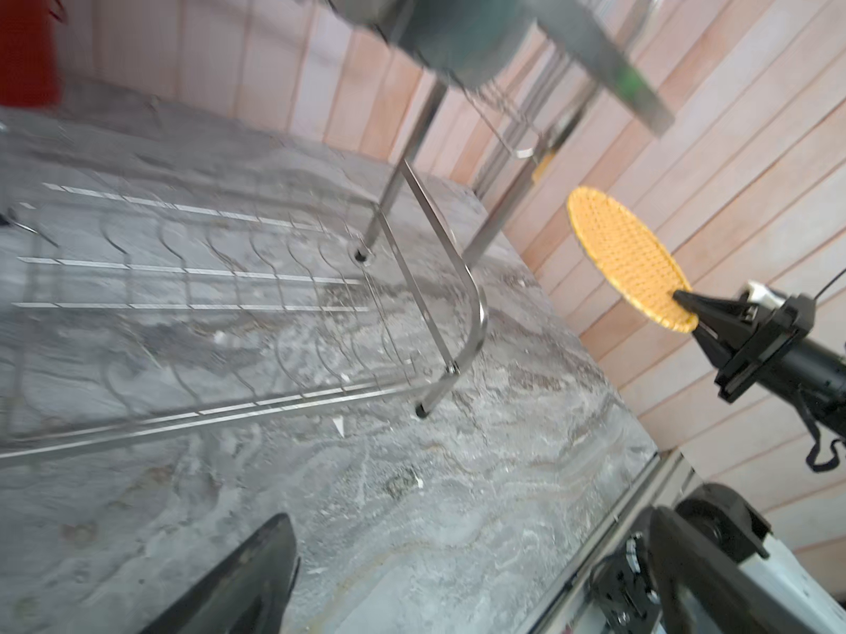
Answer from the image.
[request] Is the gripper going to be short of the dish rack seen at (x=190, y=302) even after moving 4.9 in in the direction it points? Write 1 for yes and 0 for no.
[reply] 1
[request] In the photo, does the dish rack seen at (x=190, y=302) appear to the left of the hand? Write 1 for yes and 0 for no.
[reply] 1
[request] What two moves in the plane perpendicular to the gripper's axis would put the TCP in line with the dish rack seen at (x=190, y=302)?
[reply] left by 10.0 in / down by 1.6 in
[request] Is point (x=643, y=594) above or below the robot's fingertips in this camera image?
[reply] below
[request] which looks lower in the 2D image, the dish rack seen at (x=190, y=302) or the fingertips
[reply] the fingertips
